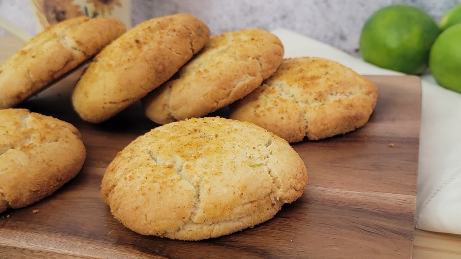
Prompt: Jaw opening for the green lime located at (398,39)?
Response: ~0.049 meters

Prompt: Looking at this photo, what's the depth of the green lime located at (398,39)?
Response: ~0.492 meters

